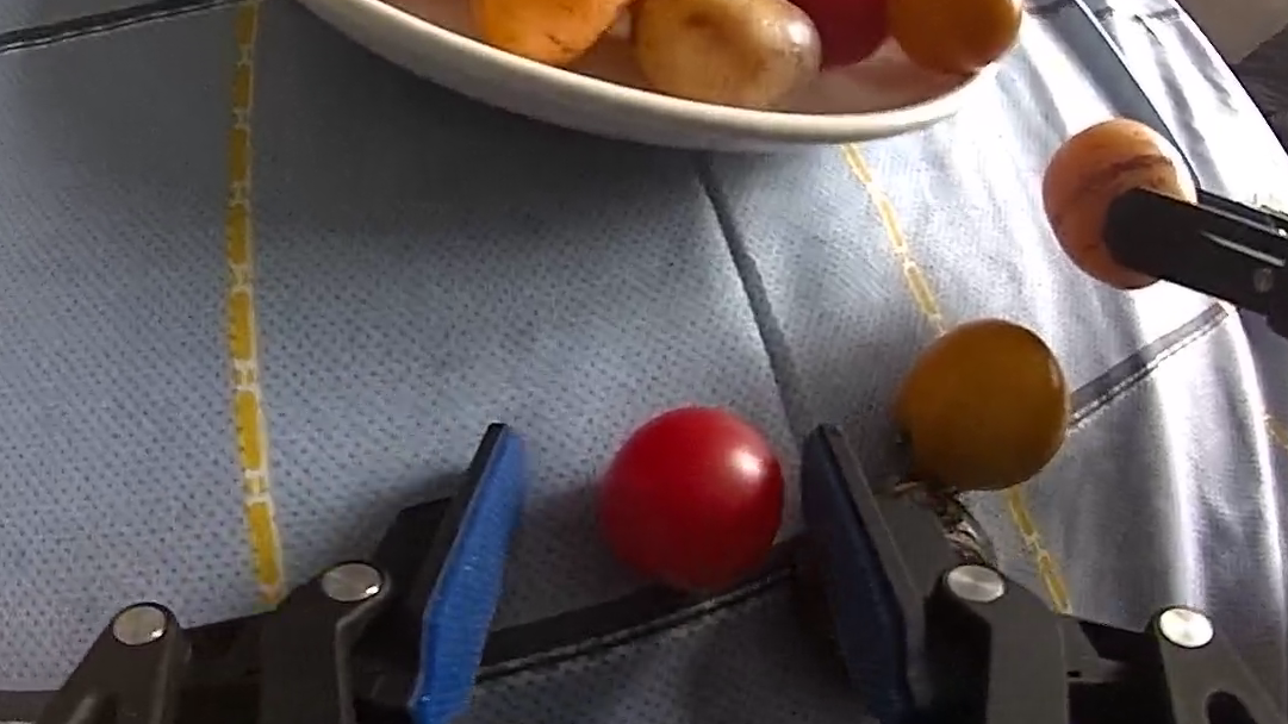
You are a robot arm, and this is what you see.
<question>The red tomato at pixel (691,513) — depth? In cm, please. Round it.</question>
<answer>11 cm</answer>
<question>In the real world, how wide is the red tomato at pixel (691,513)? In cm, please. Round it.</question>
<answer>3 cm</answer>
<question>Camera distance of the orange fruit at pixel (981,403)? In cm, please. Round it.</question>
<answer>13 cm</answer>
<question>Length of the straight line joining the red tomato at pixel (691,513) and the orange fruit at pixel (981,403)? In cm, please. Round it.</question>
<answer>6 cm</answer>
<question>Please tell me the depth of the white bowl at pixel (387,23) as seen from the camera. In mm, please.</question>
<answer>122 mm</answer>
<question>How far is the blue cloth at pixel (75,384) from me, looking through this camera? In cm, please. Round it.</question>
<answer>10 cm</answer>
